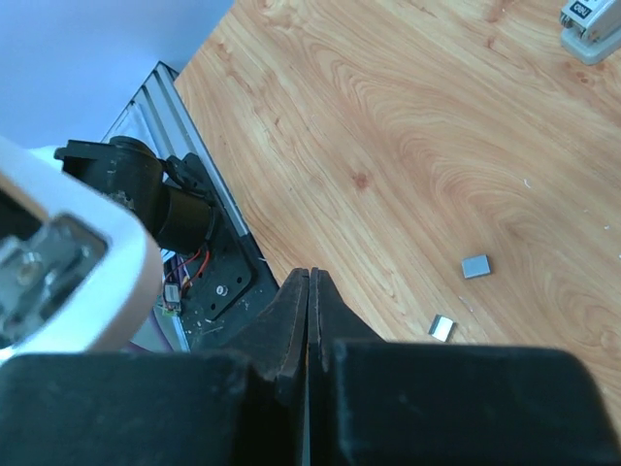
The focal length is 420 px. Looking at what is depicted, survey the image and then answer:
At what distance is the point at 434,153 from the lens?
12.42 inches

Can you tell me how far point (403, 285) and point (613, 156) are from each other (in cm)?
15.2

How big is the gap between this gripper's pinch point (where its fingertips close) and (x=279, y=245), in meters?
0.236

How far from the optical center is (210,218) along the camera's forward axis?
419 millimetres

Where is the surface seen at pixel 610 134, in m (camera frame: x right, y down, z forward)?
(0.181, -0.059, 0.249)

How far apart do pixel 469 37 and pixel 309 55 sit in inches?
6.50

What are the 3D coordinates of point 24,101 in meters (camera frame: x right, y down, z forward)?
(-0.390, -0.180, 0.560)

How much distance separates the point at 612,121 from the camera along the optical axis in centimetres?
25.1

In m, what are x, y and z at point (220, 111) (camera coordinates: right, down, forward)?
(-0.106, -0.144, 0.491)

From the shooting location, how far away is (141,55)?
594mm

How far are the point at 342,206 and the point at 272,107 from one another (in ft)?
0.509

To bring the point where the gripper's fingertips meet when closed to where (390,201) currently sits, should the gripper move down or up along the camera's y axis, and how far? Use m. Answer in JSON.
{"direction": "up", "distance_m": 0.042}

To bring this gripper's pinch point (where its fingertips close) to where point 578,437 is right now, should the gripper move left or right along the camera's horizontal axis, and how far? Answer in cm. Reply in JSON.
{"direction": "right", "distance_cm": 2.6}

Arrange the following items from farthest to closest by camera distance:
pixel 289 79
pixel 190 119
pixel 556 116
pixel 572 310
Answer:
pixel 190 119, pixel 289 79, pixel 556 116, pixel 572 310

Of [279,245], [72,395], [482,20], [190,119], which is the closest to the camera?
[72,395]

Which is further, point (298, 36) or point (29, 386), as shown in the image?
point (298, 36)

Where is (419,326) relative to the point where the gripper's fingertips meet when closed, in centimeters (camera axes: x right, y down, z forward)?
(8.3, 4.8, 14.0)

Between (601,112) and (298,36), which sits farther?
(298,36)

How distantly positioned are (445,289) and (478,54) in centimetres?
18.0

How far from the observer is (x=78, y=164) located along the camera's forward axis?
1.083 ft

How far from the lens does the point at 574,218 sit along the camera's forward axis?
0.820 feet

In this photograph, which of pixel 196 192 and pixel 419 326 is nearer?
pixel 419 326

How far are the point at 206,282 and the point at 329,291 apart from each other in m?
0.322

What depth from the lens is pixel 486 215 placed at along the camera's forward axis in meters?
0.282

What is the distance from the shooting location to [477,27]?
320 millimetres

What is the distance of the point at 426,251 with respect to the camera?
300 millimetres

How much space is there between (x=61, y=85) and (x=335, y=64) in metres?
0.407
